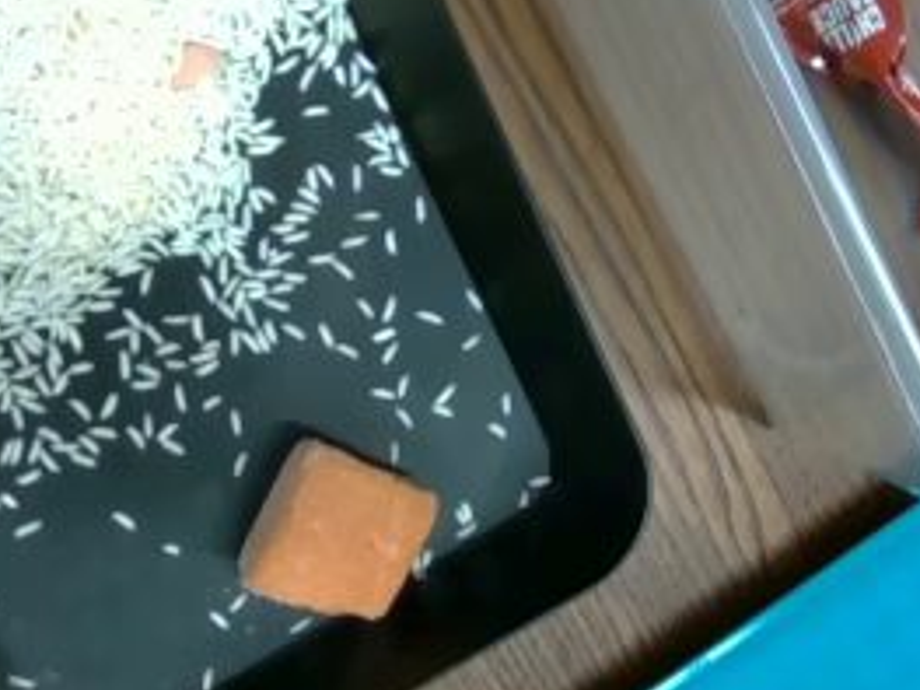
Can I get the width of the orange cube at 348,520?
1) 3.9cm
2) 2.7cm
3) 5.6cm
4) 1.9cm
1)
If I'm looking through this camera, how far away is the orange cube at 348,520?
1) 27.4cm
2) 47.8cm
1)
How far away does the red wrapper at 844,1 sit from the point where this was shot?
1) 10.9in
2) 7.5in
1)
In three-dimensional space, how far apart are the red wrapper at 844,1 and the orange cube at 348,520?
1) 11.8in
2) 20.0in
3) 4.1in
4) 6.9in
4)
